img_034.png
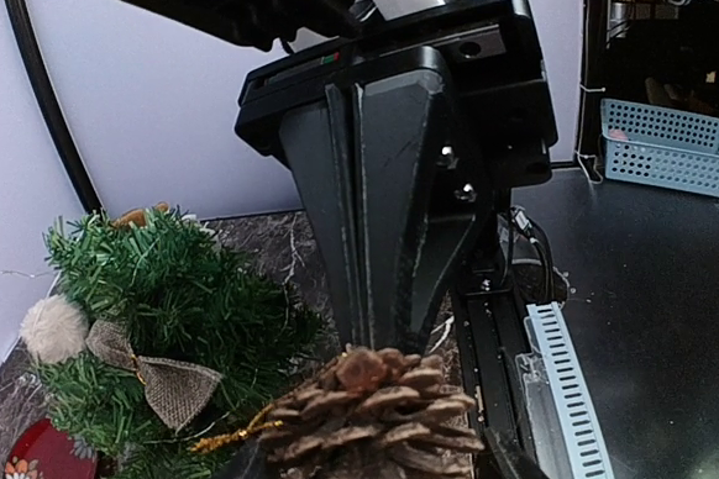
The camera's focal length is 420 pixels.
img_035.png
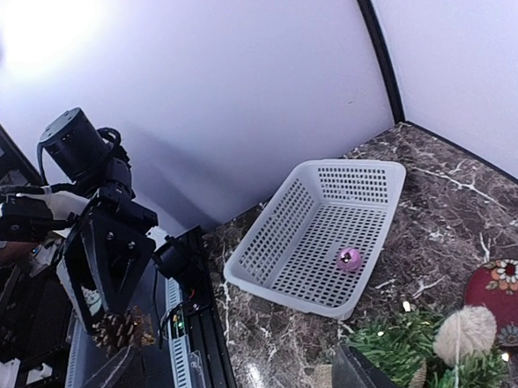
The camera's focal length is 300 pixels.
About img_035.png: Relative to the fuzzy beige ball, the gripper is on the left.
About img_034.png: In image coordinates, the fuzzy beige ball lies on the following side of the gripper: left.
